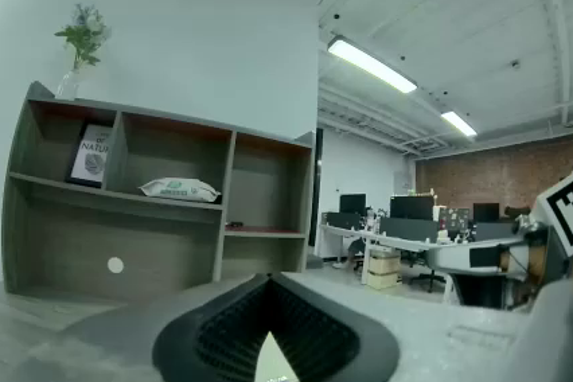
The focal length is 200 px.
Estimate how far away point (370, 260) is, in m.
2.542
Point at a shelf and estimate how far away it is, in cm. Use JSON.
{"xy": [151, 254], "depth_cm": 54.6}
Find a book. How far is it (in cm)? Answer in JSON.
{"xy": [92, 155], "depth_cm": 49.2}
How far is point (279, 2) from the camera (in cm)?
83.6
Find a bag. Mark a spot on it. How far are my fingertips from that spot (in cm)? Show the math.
Where the fingertips would meet: at (277, 263), depth ≈ 11.0 cm
Bag: at (178, 188), depth ≈ 49.5 cm
Ahead = object depth − fingertip depth = 49.5 − 11.0 = 38.5 cm
Right of the fingertips ≈ -22.6 cm
Down from the fingertips ≈ -0.6 cm
Straight-line distance = √(ahead² + right² + down²) = √(38.5² + (-22.6)² + (-0.6)²) = 44.6 cm
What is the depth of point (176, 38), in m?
0.651
